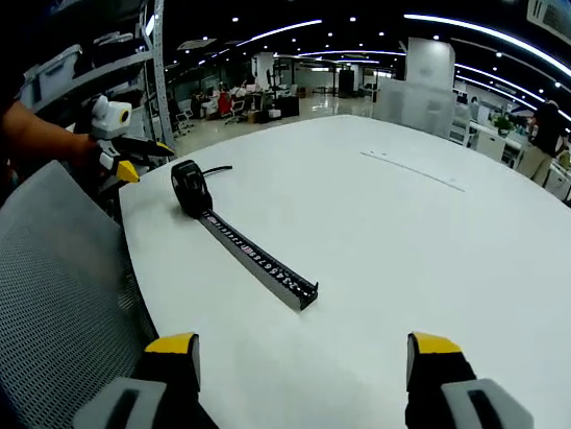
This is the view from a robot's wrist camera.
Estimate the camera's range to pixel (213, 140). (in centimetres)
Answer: 358.9 cm
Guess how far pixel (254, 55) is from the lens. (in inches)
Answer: 203.0 in
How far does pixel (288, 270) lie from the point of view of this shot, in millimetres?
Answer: 228 mm
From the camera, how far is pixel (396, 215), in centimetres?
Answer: 32.3 cm
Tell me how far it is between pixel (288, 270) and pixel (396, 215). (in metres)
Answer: 0.208 m
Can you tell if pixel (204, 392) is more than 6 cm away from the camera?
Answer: Yes
